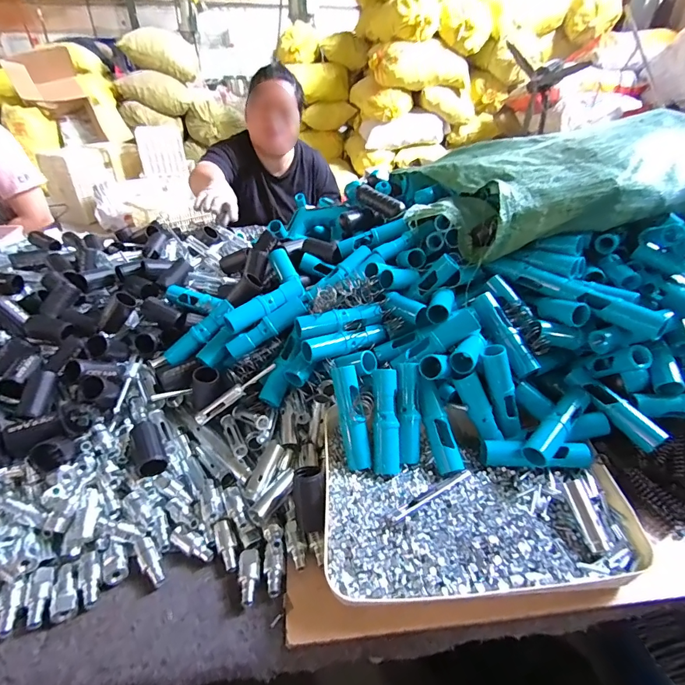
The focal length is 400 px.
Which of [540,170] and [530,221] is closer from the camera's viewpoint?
[530,221]

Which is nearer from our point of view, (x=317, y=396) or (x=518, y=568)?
(x=518, y=568)

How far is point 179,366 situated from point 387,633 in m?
0.412

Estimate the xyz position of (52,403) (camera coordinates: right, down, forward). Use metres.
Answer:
(-0.387, 0.081, 0.531)

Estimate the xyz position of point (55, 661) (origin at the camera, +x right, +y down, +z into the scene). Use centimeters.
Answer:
(-26.0, 28.8, 35.9)

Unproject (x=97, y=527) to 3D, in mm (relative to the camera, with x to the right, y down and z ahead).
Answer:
(-267, 202, 434)

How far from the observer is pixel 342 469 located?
0.469 meters

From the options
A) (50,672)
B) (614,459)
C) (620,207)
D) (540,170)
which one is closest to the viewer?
(50,672)

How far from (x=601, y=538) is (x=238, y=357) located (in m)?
0.463

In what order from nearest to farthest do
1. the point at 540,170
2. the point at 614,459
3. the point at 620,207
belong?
the point at 614,459
the point at 620,207
the point at 540,170

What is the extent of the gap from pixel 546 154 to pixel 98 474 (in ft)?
2.677

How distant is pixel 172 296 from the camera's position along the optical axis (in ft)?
2.106

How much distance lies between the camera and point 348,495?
1.428 ft

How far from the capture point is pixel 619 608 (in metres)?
0.398

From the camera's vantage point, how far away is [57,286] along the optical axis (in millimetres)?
626

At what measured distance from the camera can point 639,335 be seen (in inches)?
18.50

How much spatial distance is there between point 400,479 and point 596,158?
54.8 cm

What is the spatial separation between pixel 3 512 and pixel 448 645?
477mm

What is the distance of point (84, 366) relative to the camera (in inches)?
20.79

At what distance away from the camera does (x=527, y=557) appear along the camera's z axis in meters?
0.394

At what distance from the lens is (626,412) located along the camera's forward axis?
1.553ft

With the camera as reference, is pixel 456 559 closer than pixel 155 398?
Yes

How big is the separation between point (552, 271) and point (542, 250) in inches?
1.32
